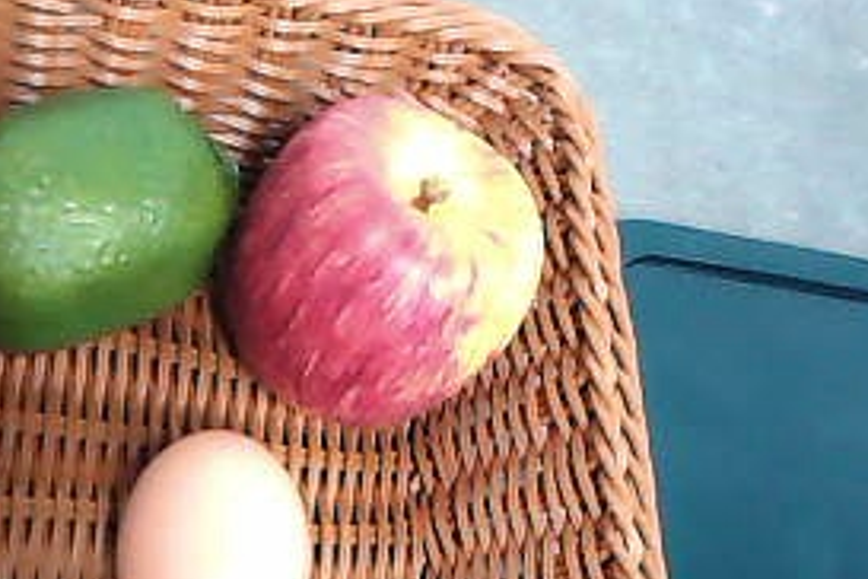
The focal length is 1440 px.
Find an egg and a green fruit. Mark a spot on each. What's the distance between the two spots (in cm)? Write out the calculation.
Egg: pixel (211, 532), depth ≈ 31.3 cm
Green fruit: pixel (71, 217), depth ≈ 31.1 cm
Offset in the image plane ≈ 7.4 cm
Depth offset = 31.3 - 31.1 = 0.2 cm
Distance = sqrt(offset in the image plane^2 + depth offset^2) = sqrt(7.4^2 + 0.2^2) = 7.4 cm
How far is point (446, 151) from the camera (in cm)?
33.6
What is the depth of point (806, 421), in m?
0.446
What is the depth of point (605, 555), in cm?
33.5
